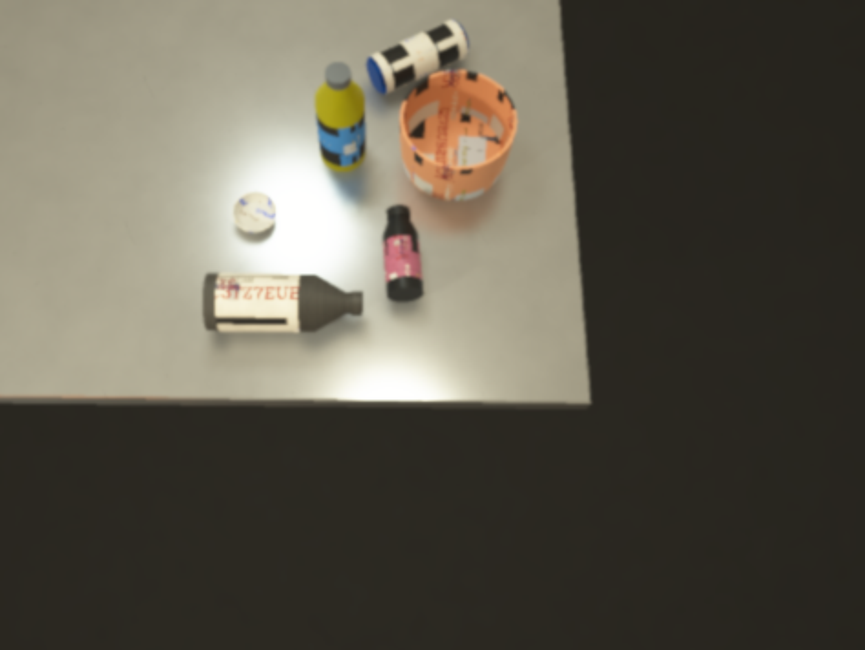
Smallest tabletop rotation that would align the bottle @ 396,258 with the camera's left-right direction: 85 deg
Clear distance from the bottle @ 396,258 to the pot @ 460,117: 4 cm
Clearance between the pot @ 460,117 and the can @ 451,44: 5 cm
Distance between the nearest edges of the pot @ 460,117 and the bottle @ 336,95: 4 cm
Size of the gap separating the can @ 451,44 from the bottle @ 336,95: 6 cm
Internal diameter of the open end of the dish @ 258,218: 5 cm
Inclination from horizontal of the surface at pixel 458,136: 0 deg
